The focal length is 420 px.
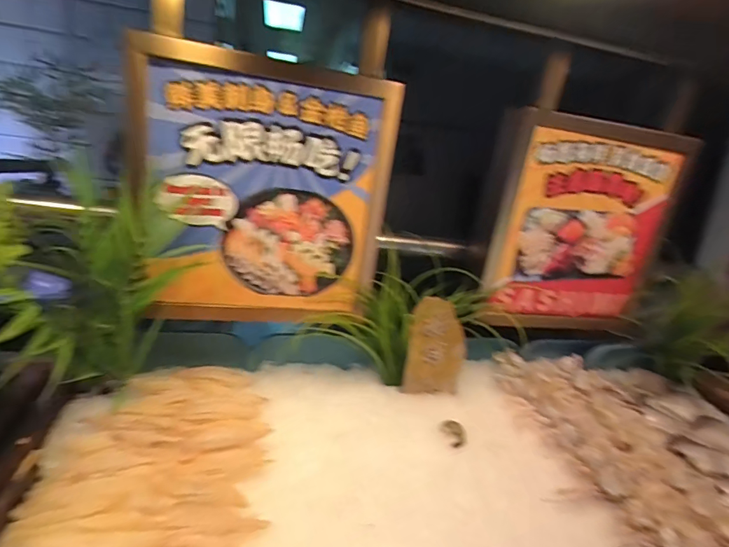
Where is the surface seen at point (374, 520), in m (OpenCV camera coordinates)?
(0.012, 0.282, 0.478)

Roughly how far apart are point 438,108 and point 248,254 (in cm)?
122.1

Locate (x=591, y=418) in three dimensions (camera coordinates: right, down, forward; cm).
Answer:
(37.7, 24.1, 69.6)

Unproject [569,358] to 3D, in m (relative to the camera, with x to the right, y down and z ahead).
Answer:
(0.383, 0.159, 0.786)

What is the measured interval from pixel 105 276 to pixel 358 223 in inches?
13.58

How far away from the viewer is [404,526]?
478 mm

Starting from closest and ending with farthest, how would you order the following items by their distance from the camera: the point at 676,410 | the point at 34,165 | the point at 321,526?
the point at 321,526 → the point at 676,410 → the point at 34,165

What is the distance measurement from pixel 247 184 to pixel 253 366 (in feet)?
0.98

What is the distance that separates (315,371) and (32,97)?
1789mm

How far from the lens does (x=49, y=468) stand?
479 millimetres

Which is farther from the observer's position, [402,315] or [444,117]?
[444,117]

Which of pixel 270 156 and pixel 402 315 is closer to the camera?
pixel 270 156

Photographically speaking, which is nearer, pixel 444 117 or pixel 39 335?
pixel 39 335

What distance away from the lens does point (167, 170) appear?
55.1 centimetres

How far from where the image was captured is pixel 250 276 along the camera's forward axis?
61.9 centimetres

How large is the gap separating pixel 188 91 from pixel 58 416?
1.509 feet

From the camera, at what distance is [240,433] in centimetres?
55.2

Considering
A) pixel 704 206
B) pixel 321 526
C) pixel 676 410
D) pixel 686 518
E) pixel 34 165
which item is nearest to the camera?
pixel 321 526

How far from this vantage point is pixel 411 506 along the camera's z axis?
50.3cm

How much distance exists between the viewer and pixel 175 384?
0.62 metres

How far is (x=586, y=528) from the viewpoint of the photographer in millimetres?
512

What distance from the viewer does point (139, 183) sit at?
1.781 feet

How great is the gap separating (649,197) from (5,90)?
2.10 metres
